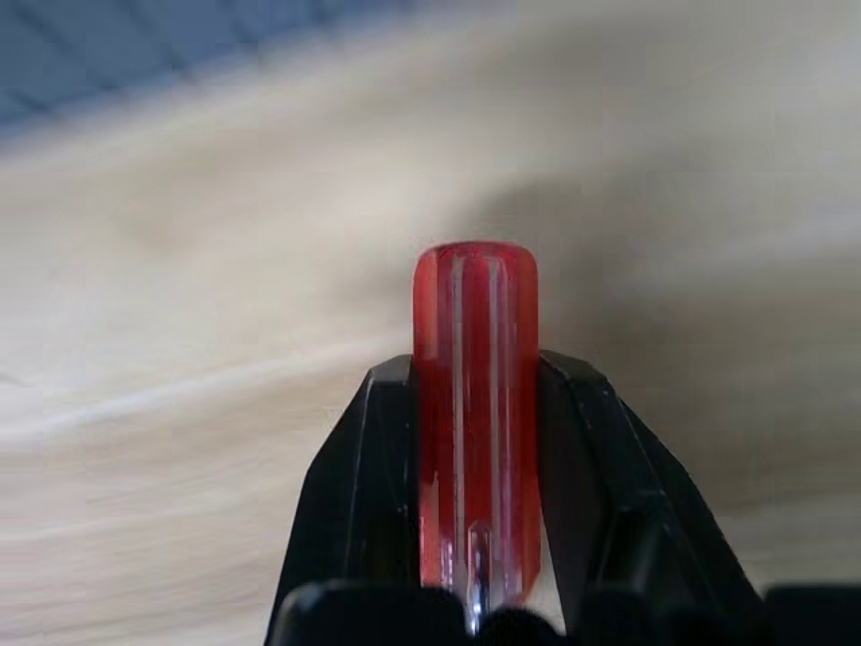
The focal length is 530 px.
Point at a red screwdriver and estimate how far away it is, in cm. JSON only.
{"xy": [476, 405], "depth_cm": 9.2}
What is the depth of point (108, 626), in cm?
14.5
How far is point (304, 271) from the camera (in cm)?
15.5
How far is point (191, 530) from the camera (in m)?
0.146
